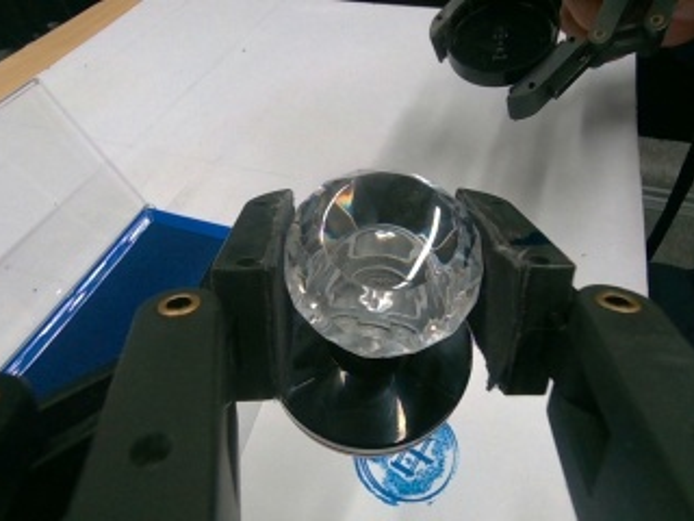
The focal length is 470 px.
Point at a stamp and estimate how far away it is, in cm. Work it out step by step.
Position in the image: (408, 476)
Edge pixels: (368, 490), (457, 455)
Size in pixels = √((457 − 368)² + (490 − 455)²) = 96 px
Physical size ≈ 3.9 cm
Distance from the camera = focal length × physical size ÷ size in pixels = 470 × 3.9 ÷ 96 = 19.1 cm
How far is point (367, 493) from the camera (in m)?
0.185
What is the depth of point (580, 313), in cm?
7.6
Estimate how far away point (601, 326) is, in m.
0.071
